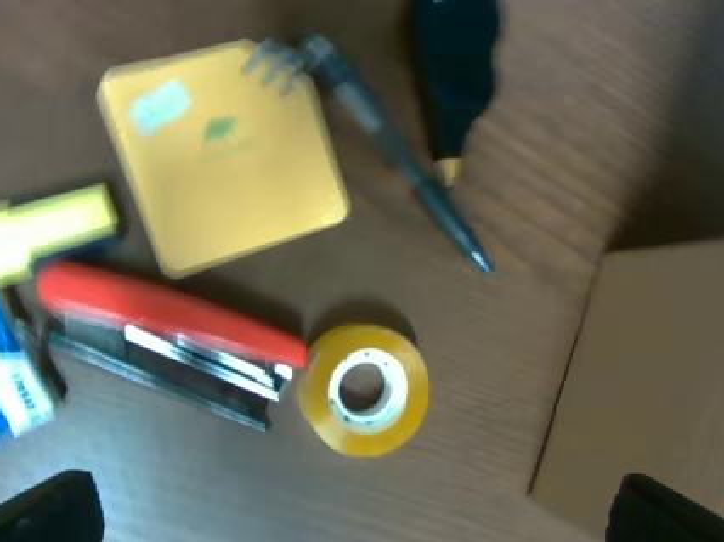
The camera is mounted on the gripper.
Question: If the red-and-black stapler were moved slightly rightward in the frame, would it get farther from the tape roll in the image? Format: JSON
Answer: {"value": "no"}

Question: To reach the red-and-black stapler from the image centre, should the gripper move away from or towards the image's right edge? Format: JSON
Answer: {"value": "away from"}

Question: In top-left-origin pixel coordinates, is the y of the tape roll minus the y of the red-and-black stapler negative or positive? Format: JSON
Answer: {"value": "positive"}

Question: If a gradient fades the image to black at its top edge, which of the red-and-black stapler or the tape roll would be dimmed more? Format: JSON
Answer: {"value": "the red-and-black stapler"}

